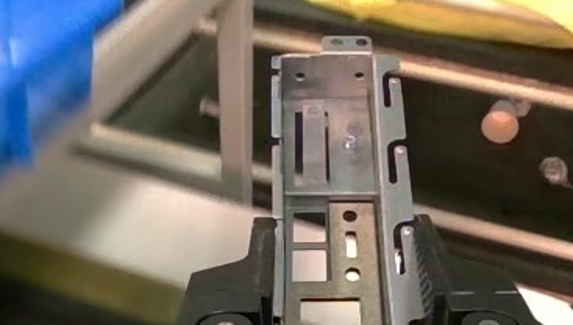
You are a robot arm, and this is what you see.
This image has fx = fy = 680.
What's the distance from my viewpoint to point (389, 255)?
6.2 in

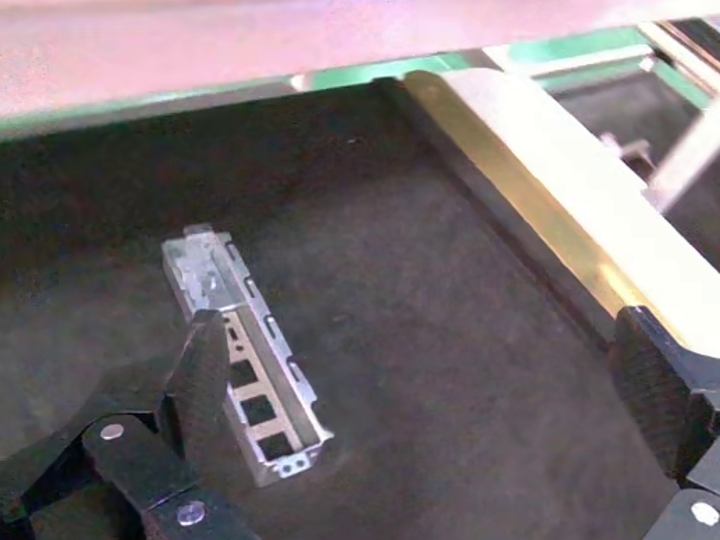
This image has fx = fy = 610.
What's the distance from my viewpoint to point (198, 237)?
12.0 in

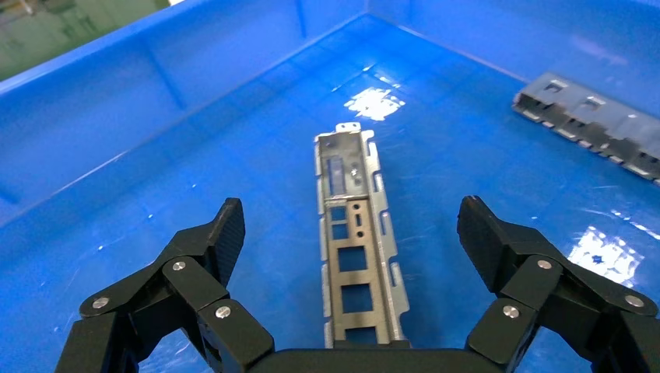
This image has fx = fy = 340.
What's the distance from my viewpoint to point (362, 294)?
6.6 in

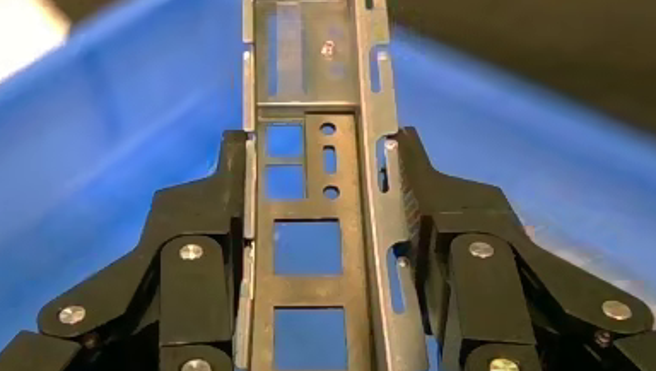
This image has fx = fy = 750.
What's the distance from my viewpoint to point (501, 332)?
4.2 in

